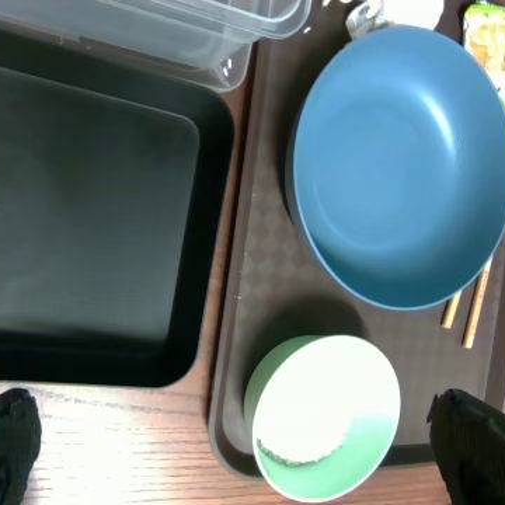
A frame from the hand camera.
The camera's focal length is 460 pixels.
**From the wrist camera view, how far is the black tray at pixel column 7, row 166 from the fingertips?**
0.240 metres

